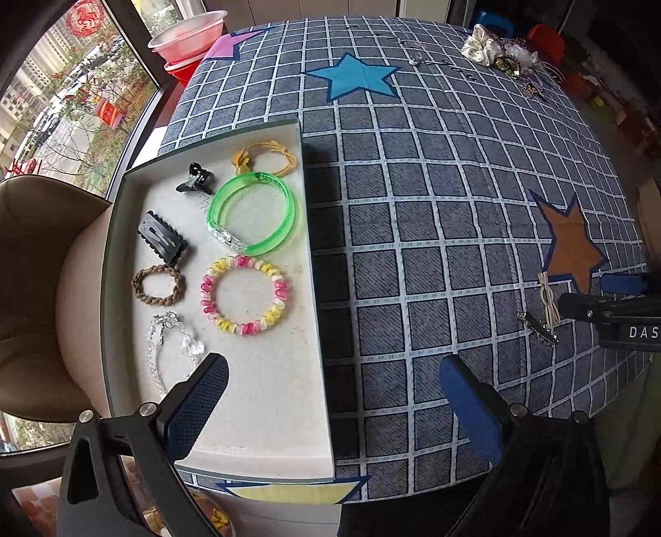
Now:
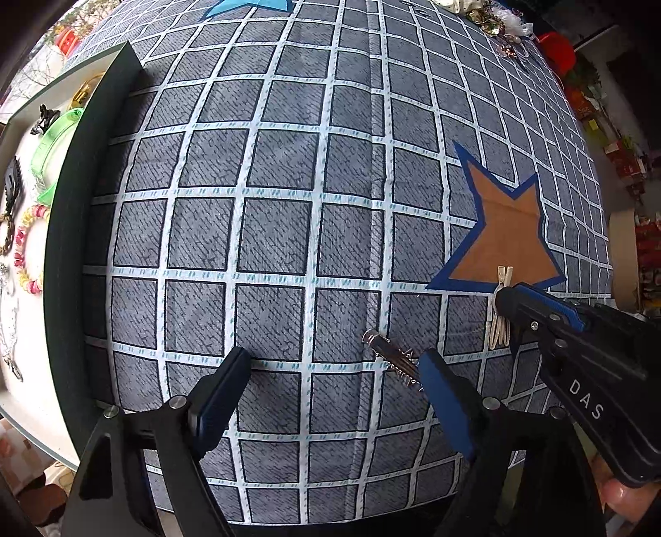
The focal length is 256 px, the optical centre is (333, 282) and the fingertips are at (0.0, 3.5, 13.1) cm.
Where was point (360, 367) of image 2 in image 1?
[518, 334]
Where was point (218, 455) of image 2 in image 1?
[442, 421]
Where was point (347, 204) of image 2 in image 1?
[495, 243]
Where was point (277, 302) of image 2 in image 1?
[475, 304]
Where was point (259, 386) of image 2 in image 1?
[471, 358]
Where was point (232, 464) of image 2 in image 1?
[451, 425]
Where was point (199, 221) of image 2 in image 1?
[422, 263]
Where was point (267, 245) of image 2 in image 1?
[463, 272]
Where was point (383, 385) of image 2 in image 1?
[530, 343]
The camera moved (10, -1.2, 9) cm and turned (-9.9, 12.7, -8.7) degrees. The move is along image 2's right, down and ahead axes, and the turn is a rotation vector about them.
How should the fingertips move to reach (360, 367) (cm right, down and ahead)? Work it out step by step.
Match in image 1: (518, 334)
Lens distortion: too large to triangulate
Depth by eye: about 13.0 cm
Right of the camera: about 1.5 cm
Down from the camera: about 4.5 cm
From the fingertips = (right, down, depth) - fingertips = (1.5, 4.5, 13.0) - (0.0, 3.5, 13.1) = (1.5, 1.0, -0.1) cm
Is that point where the fingertips would close? yes
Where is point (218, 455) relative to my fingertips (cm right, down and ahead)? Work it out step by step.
Match in image 1: (442, 421)
Lens distortion: too large to triangulate
Depth by eye: about 11.3 cm
Right of the camera: about -6.7 cm
Down from the camera: about 10.2 cm
From the fingertips = (right, down, depth) - fingertips = (-6.7, 10.2, 11.3) - (0.0, 3.5, 13.1) = (-6.7, 6.7, -1.8) cm
Is that point where the fingertips would close? no
